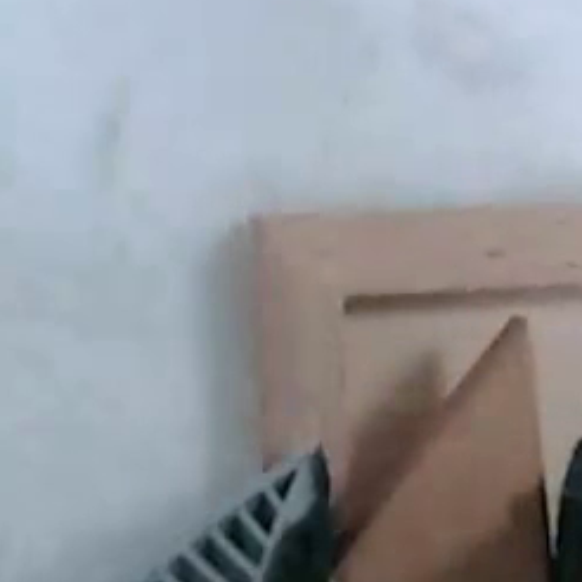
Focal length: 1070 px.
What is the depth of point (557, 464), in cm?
13.4
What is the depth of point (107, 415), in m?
0.126
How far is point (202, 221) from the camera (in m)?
0.126
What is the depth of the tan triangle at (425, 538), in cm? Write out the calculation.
True span: about 2.1 cm
Edges: (353, 545), (544, 529)
Span in pixels = sqrt((544 - 353)^2 + (545 - 529)^2) = 192 px
Depth = focal length * true span / span in pixels = 1070 * 2.1 / 192 = 11.7 cm
